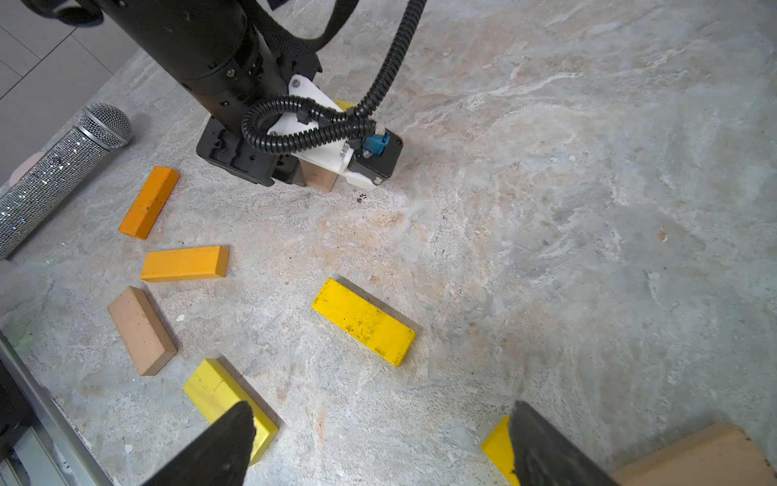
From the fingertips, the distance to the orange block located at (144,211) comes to 14.9 inches.
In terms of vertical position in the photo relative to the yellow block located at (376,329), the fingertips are further down.
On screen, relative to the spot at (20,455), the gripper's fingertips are higher.
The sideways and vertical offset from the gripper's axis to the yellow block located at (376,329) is 0.1 inches left and 2.6 inches down.
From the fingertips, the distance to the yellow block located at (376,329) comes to 5.3 inches.
